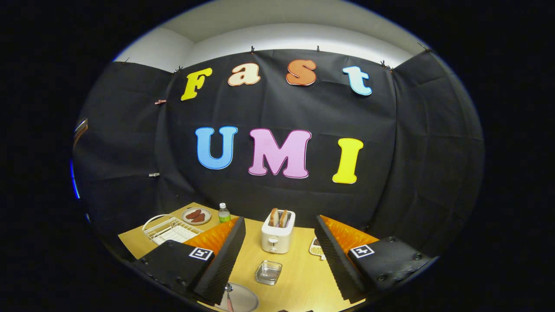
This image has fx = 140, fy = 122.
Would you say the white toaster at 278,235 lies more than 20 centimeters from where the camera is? Yes.
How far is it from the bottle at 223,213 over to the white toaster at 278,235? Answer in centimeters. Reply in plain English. The 3D distance between the bottle at 223,213 and the white toaster at 278,235 comes to 28.7 centimeters.
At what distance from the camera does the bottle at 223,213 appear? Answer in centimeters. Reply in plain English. The estimated depth of the bottle at 223,213 from the camera is 58.2 centimeters.
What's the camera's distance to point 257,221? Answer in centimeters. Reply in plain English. From where the picture was taken, point 257,221 is about 76.0 centimeters away.
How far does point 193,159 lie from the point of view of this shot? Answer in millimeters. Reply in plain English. The distance between the lens and point 193,159 is 889 millimeters.
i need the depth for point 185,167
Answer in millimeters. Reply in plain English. The camera is separated from point 185,167 by 913 millimeters.
